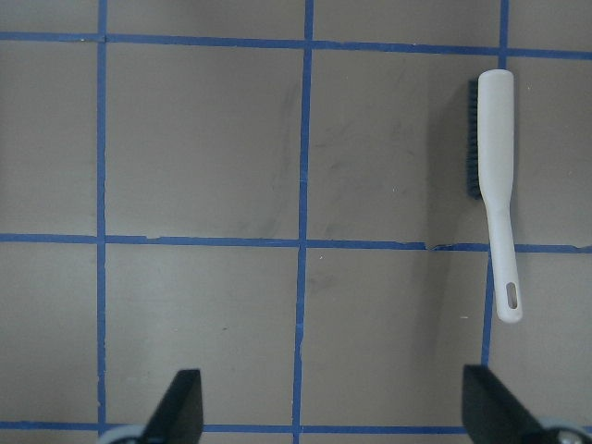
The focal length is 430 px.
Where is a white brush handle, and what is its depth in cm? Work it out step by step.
Position in the image: (496, 82)
Endpoints: (493, 70), (503, 320)
Span in pixels = √((503 - 493)² + (320 - 70)²) = 250 px
Actual span ≈ 27.9 cm
Distance = focal length × actual span / span in pixels = 430 × 27.9 / 250 = 48.0 cm
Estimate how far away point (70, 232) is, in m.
0.522
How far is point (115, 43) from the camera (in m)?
0.508
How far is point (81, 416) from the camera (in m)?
0.541
